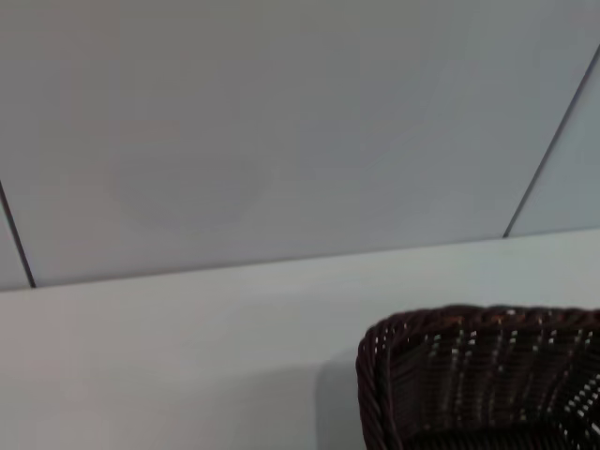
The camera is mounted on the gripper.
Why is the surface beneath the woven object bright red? It is not red; it is white.
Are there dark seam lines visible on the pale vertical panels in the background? Yes, there are.
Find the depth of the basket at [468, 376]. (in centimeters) 37.5
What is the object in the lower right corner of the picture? It is a dark brown woven basket.
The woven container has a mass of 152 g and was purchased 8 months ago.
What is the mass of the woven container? The mass of the woven container is 152 g.
